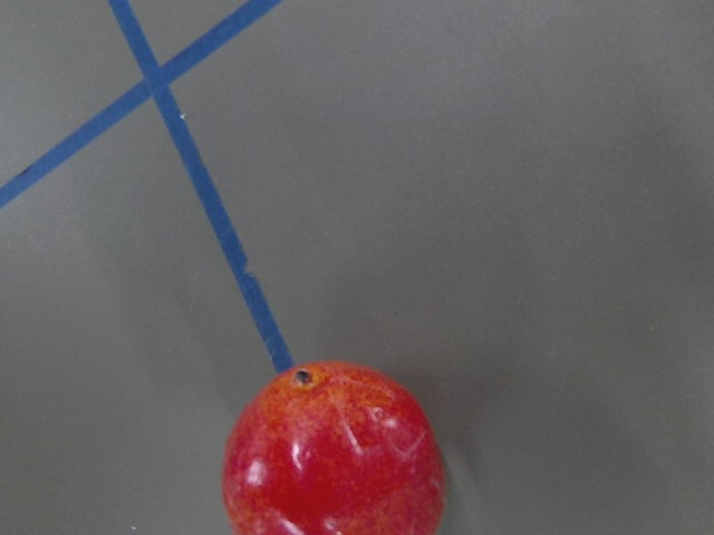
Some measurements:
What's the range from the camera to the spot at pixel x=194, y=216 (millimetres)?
249 mm
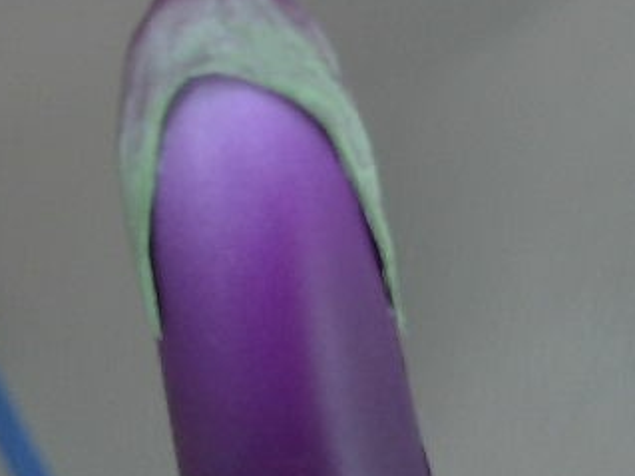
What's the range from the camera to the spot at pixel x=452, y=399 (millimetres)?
297 mm
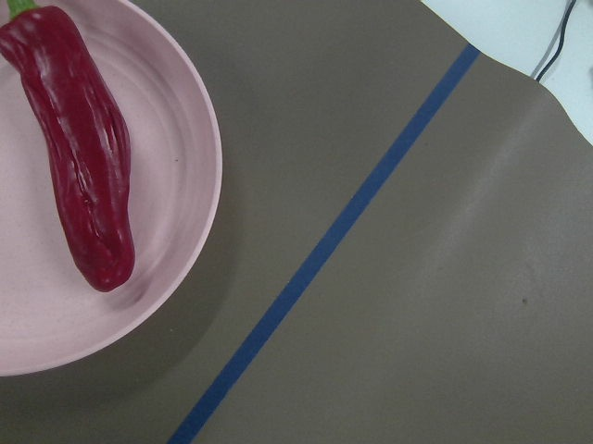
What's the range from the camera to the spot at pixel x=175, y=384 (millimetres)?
232 mm
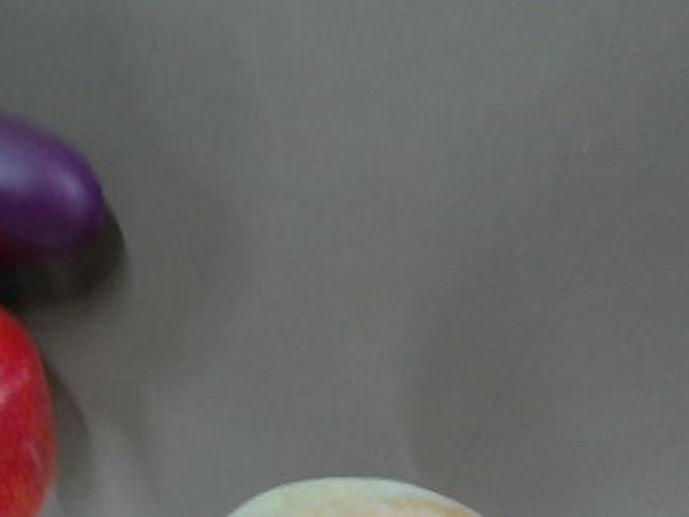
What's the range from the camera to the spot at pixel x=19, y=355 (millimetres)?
191 mm
